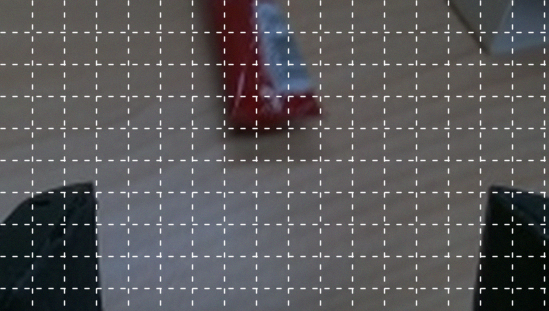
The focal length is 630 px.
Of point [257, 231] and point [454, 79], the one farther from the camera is point [454, 79].
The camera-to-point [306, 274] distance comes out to 0.16 metres.
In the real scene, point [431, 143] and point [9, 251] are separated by 0.15 metres, point to point.
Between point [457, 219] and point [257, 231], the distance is 0.06 metres.
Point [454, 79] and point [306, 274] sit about 0.09 metres from each other.
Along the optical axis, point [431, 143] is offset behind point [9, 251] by 0.12 metres.
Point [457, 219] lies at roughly 0.18 metres from the camera.
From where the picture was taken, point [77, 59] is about 0.18 metres away.
